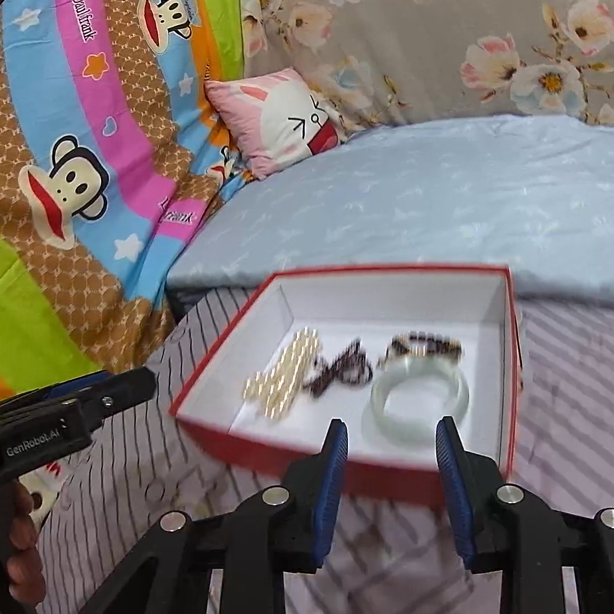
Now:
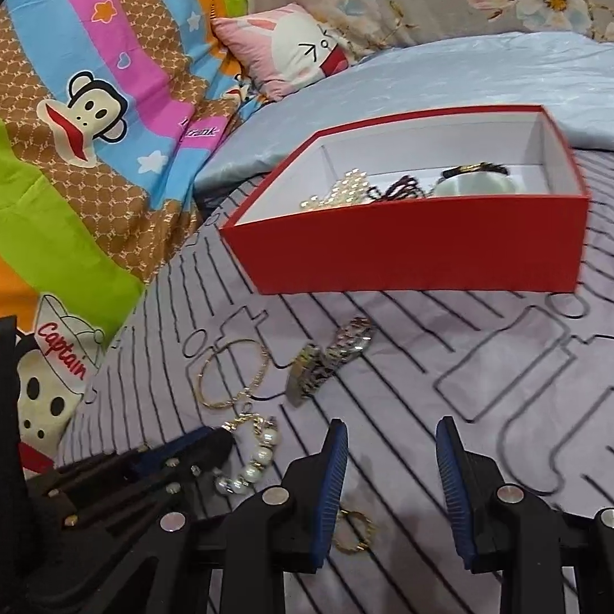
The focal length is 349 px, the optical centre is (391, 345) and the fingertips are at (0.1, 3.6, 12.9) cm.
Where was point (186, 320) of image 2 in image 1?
[147, 462]
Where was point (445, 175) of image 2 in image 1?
[396, 350]
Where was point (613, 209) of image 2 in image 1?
[565, 399]
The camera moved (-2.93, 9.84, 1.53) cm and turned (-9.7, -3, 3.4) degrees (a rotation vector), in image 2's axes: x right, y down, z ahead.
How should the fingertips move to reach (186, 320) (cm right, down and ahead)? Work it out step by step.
Match in image 1: (147, 462)
Lens distortion: too large to triangulate
Estimated depth ~ 26.4 cm
Right of the camera ~ -17.8 cm
Down from the camera ~ -2.2 cm
Offset = (right, down, depth) - fingertips = (-17.8, -2.2, 26.4) - (0.1, 3.6, 12.9) = (-17.9, -5.8, 13.5) cm
Would closing now pinch that exact spot? no
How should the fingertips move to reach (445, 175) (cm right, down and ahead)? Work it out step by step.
Match in image 1: (396, 350)
Lens distortion: too large to triangulate
Estimated depth ~ 26.9 cm
Right of the camera ~ 4.6 cm
Down from the camera ~ -14.4 cm
Offset = (right, down, depth) - fingertips = (4.6, -14.4, 26.9) - (0.1, 3.6, 12.9) = (4.5, -18.0, 14.0) cm
Would closing now pinch that exact spot? no
